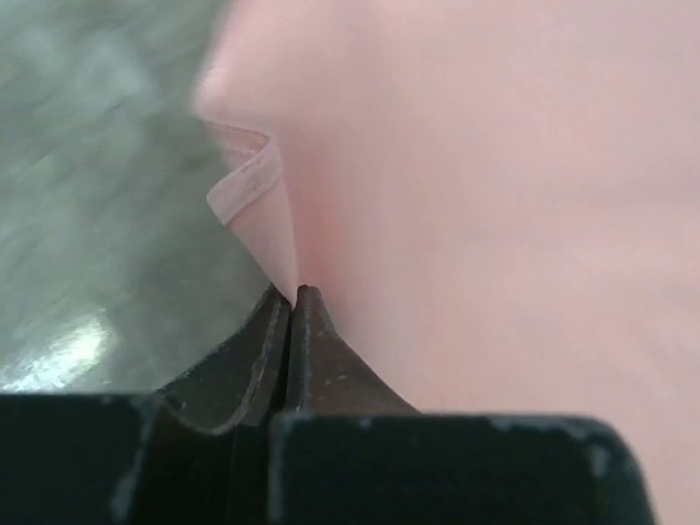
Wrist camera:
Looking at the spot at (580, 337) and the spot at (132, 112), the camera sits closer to the spot at (132, 112).
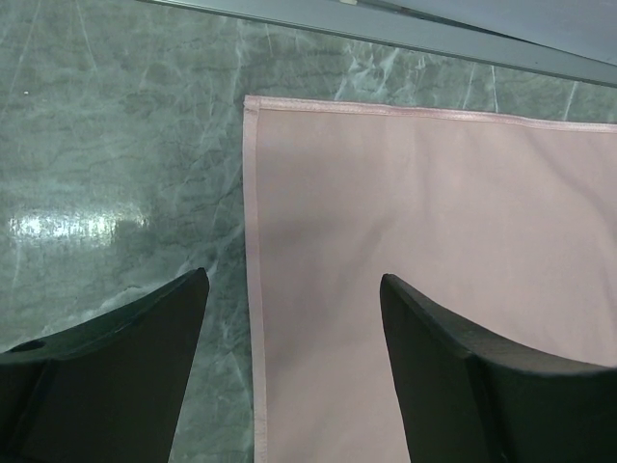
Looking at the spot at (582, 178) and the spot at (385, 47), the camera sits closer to the spot at (385, 47).
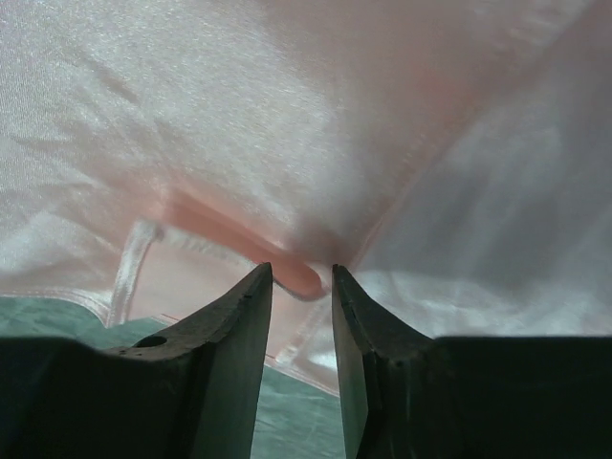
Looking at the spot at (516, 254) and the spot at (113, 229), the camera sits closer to the spot at (516, 254).
